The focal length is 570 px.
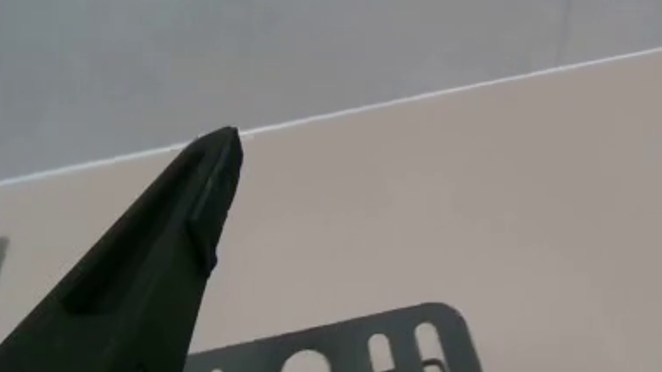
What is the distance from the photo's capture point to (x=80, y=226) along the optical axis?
0.570 metres

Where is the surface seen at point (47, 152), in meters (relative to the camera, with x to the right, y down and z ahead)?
(-0.275, -0.034, 0.602)

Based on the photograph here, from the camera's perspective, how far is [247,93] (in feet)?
1.997

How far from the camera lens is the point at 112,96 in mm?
578

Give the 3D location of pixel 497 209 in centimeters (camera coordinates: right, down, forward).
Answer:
(15.8, 2.2, 52.2)

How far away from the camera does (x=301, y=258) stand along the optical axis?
508mm

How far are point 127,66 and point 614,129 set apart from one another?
1.644 ft

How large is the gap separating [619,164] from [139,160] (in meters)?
0.499

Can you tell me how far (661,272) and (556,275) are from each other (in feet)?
0.294

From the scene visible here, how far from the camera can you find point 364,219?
1.748ft

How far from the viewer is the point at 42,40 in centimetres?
52.7

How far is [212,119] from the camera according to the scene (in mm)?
619

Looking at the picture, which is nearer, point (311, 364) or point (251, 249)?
point (311, 364)

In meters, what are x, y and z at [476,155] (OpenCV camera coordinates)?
(0.154, -0.032, 0.583)

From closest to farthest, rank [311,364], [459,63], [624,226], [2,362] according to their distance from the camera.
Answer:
[2,362]
[311,364]
[624,226]
[459,63]

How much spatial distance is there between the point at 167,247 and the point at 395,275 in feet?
1.303

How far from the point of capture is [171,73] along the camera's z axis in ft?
1.885

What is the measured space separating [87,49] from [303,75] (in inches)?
7.82

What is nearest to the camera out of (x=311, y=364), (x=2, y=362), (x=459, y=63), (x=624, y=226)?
(x=2, y=362)

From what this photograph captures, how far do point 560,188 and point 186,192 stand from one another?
491 mm

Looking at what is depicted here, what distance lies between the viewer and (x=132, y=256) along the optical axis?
0.097 metres

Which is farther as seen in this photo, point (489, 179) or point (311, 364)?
point (489, 179)

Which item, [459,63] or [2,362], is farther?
[459,63]
